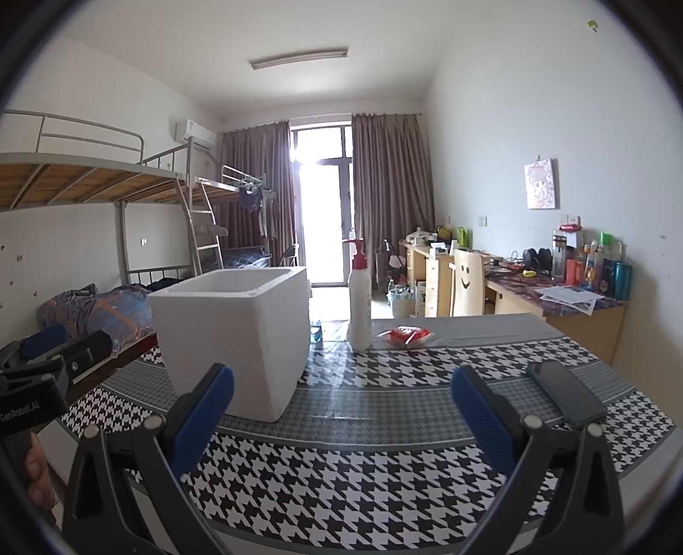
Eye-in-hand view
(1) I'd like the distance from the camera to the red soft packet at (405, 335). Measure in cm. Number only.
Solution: 47.2
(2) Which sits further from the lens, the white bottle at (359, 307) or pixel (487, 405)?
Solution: white bottle at (359, 307)
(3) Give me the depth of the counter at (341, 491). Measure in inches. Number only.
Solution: 7.3
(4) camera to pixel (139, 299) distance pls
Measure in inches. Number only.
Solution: 46.0
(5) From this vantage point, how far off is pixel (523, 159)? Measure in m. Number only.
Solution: 1.268
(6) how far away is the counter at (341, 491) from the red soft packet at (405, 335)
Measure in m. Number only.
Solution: 0.325
